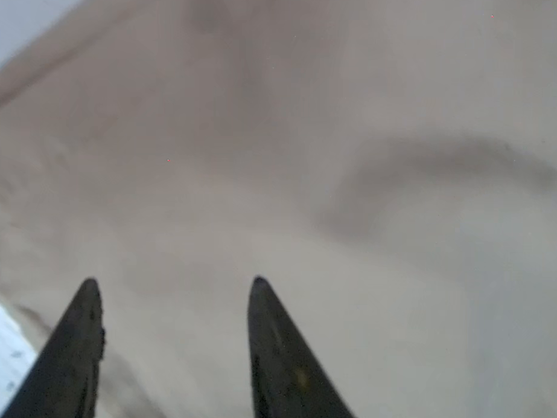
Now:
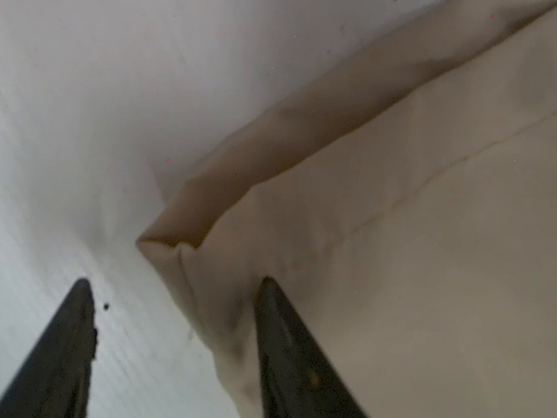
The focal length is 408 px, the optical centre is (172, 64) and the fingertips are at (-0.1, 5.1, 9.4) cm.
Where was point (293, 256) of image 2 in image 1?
[19, 176]
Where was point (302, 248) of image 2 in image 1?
[25, 169]
